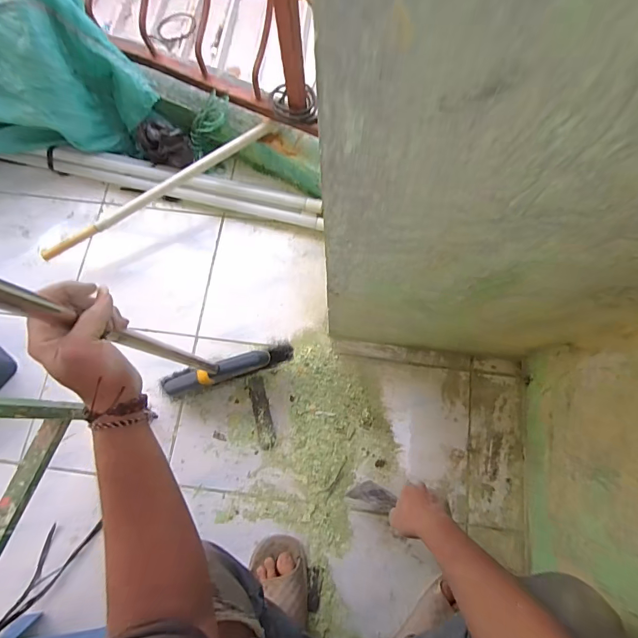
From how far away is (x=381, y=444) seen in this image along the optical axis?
2.561 ft

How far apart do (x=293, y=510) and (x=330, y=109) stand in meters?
0.751

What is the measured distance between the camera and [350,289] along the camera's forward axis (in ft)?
1.614

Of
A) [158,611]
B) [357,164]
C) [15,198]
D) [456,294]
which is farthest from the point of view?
[15,198]

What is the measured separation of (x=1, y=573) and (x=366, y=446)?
0.717m

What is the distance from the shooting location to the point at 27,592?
0.728 metres

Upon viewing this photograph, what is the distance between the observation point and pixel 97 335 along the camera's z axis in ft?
1.028

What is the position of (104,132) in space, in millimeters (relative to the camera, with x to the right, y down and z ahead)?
(-505, -441, 887)

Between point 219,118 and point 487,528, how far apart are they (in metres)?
1.026

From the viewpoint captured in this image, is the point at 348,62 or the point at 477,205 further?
the point at 477,205

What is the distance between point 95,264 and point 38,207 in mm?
224

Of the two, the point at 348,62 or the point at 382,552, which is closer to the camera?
the point at 348,62

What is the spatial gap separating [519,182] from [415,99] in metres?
0.100

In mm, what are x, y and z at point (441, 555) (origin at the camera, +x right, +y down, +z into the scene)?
(157, 305, 485)

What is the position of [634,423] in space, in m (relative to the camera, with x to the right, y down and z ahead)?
(0.429, 0.142, 0.505)

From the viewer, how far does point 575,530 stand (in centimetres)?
60.8

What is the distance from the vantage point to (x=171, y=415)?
0.817 m

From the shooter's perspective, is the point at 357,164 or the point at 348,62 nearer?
the point at 348,62

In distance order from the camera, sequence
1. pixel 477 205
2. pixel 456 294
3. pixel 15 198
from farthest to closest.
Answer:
pixel 15 198
pixel 456 294
pixel 477 205

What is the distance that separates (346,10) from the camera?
14.9 cm

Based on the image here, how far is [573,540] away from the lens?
0.611 metres

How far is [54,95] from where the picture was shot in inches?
31.32

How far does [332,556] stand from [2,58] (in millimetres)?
1194
